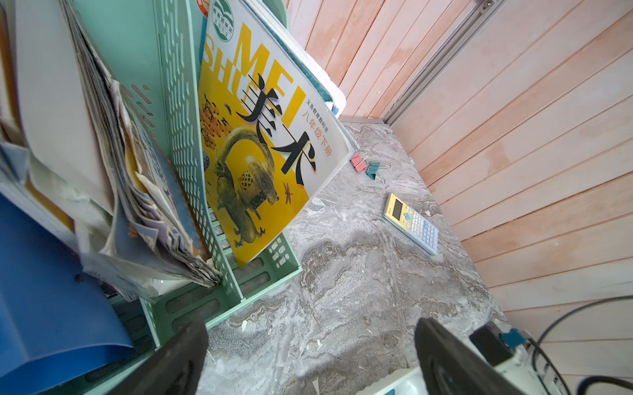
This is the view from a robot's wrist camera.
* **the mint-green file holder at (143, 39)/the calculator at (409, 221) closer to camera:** mint-green file holder
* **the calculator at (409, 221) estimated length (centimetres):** 16.3
